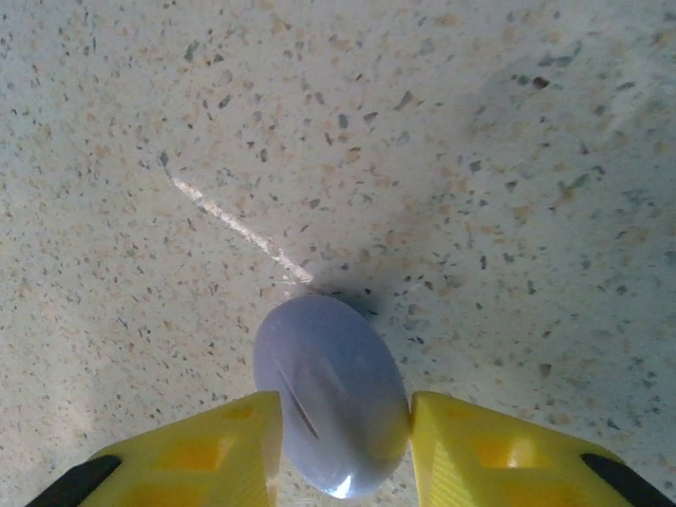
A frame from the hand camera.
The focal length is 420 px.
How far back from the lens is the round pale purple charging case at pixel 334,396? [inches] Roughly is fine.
3in
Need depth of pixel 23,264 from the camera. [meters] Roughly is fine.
0.17m
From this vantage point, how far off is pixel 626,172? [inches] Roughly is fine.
3in
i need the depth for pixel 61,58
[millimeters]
128mm
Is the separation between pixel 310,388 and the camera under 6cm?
nope
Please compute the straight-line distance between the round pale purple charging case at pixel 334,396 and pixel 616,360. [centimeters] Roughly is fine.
6cm
